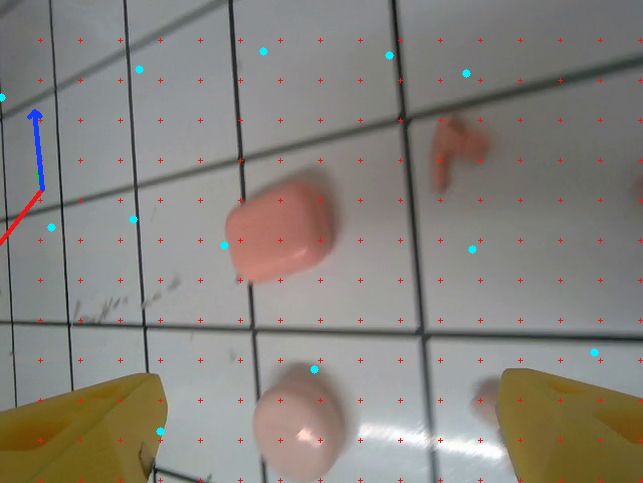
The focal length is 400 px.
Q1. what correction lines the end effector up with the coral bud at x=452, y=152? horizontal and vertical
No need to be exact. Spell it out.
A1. Right: fifty-four millimetres, up: thirty-two millimetres.

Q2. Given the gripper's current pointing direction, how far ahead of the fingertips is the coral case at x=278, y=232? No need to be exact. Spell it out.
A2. One hundred fifteen millimetres.

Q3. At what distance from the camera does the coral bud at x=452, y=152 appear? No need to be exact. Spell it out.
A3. One hundred seventy millimetres.

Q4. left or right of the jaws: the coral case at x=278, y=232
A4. Left.

